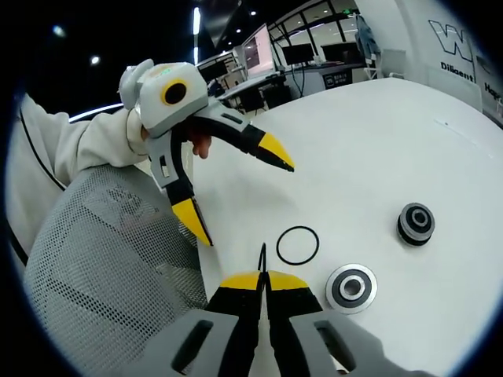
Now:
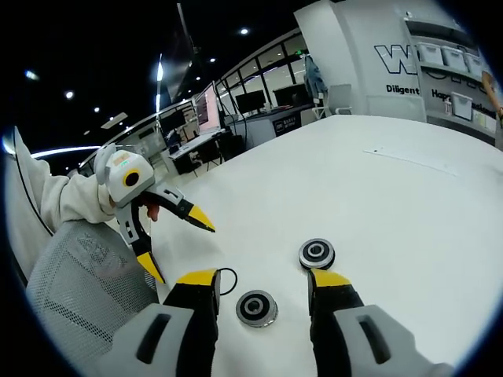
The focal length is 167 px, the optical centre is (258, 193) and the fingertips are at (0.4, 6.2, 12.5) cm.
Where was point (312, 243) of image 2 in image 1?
[414, 207]
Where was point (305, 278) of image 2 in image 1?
[403, 253]
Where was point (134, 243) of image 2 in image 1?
[171, 185]
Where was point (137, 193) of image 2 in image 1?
[181, 117]
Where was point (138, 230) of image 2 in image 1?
[179, 169]
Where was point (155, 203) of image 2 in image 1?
[206, 133]
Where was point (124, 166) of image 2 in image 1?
[164, 76]
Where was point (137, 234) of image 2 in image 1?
[176, 173]
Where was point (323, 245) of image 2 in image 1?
[426, 213]
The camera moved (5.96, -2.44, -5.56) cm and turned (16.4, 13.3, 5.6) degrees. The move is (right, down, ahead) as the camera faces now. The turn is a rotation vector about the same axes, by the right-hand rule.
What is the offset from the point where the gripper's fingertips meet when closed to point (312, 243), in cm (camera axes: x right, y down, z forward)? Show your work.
Match in image 1: (414, 207)
Lens distortion: too large to triangulate
Depth: about 18.7 cm
Right of the camera: about 6.5 cm
Down from the camera: about 6.0 cm
Offset = (right, down, depth) - fingertips = (6.5, 6.0, 18.7) - (0.4, 6.2, 12.5) = (6.1, -0.2, 6.2) cm
Between the fingers? no
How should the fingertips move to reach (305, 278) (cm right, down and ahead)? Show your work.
Match in image 1: (403, 253)
Lens distortion: too large to triangulate
Depth: about 16.8 cm
Right of the camera: about 5.4 cm
Down from the camera: about 9.8 cm
Offset = (right, down, depth) - fingertips = (5.4, 9.8, 16.8) - (0.4, 6.2, 12.5) = (5.0, 3.6, 4.3) cm
Between the fingers? no
